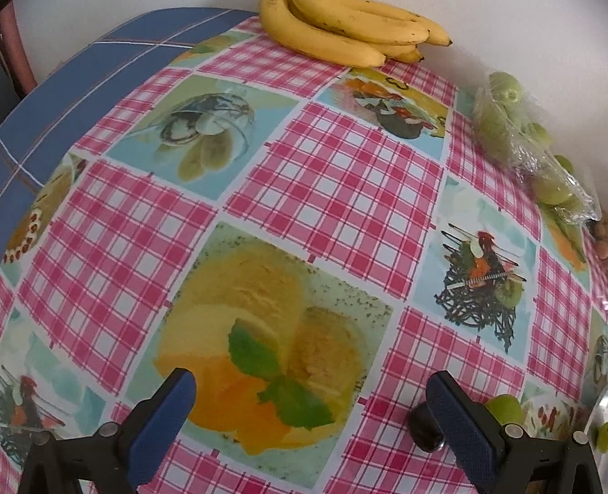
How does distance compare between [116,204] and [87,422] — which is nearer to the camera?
[87,422]

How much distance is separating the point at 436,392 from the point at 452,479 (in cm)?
10.4

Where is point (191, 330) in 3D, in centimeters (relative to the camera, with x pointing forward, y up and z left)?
(13.3, -4.3, 6.0)

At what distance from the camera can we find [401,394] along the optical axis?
13.4 centimetres

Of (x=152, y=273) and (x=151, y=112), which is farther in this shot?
(x=151, y=112)

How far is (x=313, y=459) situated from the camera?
114 millimetres

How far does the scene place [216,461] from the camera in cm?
10.6

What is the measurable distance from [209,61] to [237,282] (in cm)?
24.1

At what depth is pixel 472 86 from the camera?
0.284 meters

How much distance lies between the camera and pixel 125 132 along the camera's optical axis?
18.3 centimetres

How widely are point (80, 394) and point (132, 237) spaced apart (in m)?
0.102

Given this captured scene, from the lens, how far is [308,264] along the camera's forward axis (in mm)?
157

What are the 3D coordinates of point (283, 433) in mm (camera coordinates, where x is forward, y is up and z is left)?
(118, -94, 11)

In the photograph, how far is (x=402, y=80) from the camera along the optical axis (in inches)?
10.42

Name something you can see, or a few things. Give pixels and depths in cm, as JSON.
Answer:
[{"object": "green fruit", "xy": [503, 409], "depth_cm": 11.2}]

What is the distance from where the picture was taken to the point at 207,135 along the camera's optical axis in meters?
0.187

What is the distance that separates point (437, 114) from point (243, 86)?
19.5cm

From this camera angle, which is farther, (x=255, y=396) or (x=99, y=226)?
(x=99, y=226)
